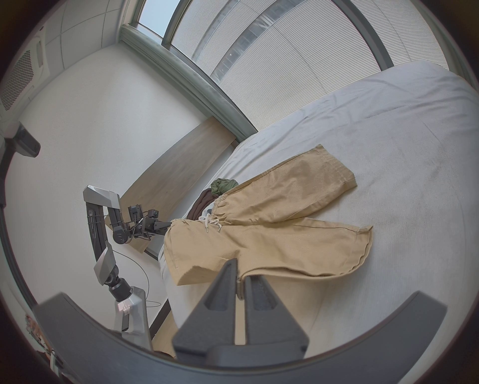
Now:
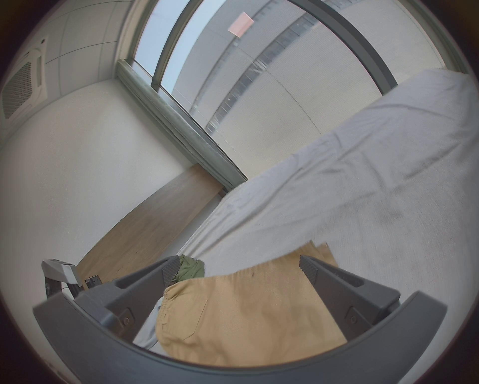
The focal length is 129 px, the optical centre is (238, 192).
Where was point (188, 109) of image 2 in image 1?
[203, 66]
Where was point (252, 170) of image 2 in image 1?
[261, 122]
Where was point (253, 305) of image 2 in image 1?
[285, 174]
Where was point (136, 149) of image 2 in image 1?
[155, 104]
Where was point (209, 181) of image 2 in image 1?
[223, 132]
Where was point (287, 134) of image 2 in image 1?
[296, 92]
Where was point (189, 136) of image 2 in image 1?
[206, 90]
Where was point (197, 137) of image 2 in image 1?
[213, 92]
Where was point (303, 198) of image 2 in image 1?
[308, 131]
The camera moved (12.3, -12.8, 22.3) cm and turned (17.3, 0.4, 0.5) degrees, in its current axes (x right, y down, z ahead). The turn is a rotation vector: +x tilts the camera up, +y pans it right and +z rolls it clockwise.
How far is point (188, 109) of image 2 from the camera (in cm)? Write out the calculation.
In image 1: (203, 66)
Lens distortion: too large to triangulate
Depth by eye ≈ 120.6 cm
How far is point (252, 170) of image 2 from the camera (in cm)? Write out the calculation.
In image 1: (261, 122)
Lens distortion: too large to triangulate
Depth by eye ≈ 124.0 cm
